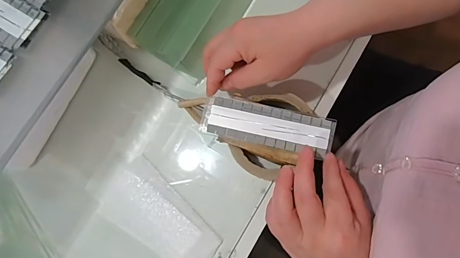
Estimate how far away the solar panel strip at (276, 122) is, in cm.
35.0
